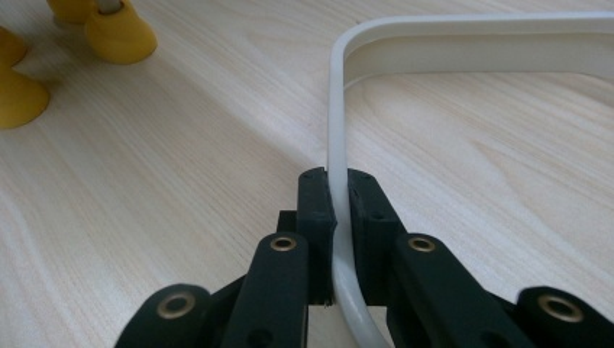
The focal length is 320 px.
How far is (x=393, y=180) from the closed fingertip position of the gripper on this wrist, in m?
0.051

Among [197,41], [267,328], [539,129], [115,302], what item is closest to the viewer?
[267,328]

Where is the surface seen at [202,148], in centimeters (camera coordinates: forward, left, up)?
(16.7, 5.5, 1.3)

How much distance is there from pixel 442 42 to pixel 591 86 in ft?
0.287

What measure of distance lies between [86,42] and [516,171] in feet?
0.917

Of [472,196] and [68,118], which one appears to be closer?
[472,196]

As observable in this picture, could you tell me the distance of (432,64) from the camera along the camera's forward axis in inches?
7.17

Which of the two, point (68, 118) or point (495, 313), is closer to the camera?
point (495, 313)

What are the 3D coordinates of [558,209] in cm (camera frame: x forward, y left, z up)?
(14.0, -11.3, -1.6)

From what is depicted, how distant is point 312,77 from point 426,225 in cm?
10.7

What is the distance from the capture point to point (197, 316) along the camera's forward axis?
0.177ft

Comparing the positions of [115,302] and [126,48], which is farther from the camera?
[126,48]

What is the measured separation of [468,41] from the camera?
0.171 meters

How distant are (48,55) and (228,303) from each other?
244mm

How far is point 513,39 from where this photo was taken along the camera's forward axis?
16.9 cm

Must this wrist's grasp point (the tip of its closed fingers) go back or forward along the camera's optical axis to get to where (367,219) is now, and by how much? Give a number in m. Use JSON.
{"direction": "back", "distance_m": 0.037}

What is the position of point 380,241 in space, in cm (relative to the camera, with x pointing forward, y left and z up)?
(7.5, -1.8, -1.6)

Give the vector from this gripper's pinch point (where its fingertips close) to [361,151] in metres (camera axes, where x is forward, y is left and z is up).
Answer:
(0.048, -0.019, 0.018)

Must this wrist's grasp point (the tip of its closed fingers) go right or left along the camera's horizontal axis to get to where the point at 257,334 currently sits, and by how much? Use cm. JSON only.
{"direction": "left", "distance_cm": 1.7}

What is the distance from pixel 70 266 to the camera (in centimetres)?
13.8

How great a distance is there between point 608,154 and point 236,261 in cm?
18.4

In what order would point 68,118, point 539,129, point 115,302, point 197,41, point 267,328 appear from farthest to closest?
point 197,41
point 68,118
point 539,129
point 115,302
point 267,328

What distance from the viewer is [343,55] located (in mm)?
163

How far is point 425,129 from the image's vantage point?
165 millimetres

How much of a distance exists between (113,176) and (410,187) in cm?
14.9

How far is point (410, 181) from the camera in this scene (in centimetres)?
15.0

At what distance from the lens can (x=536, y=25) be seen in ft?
0.526
